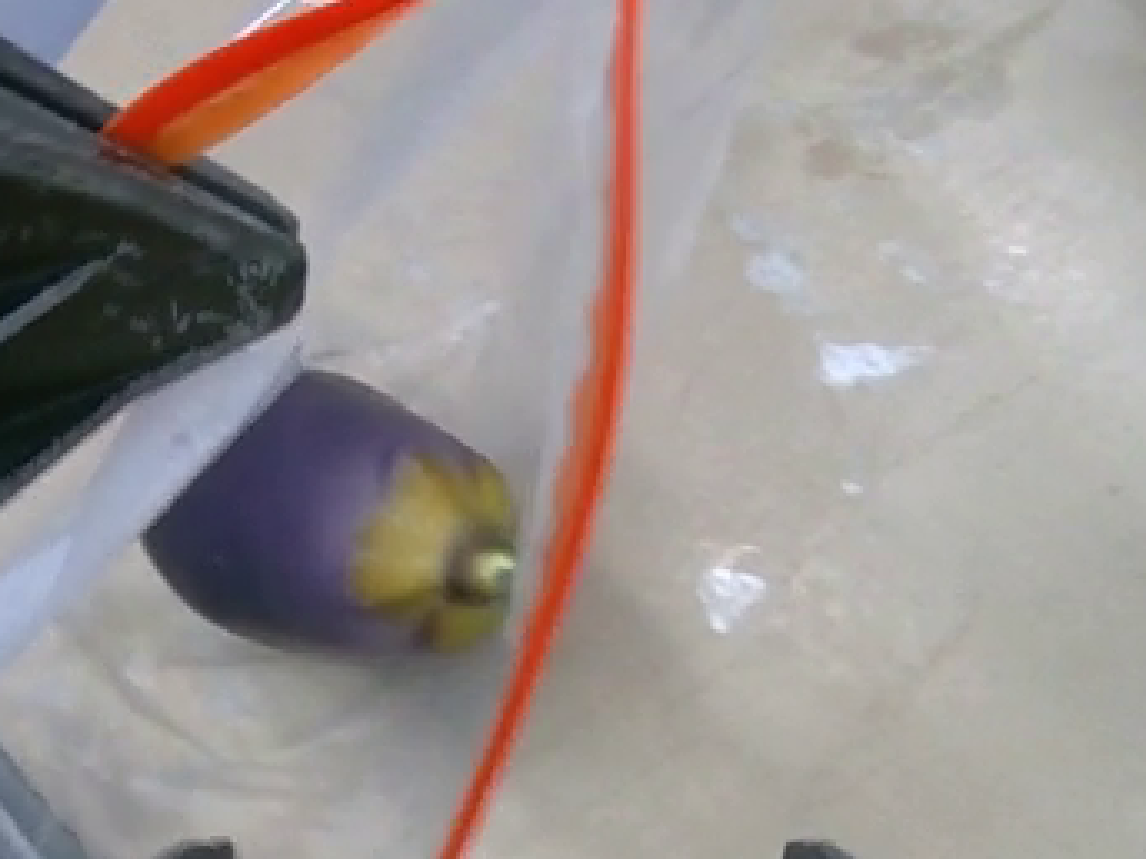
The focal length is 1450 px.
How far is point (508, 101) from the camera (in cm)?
44.9
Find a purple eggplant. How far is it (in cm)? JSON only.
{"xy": [331, 541], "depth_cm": 31.4}
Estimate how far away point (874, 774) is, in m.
0.350
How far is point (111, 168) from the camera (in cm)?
15.5
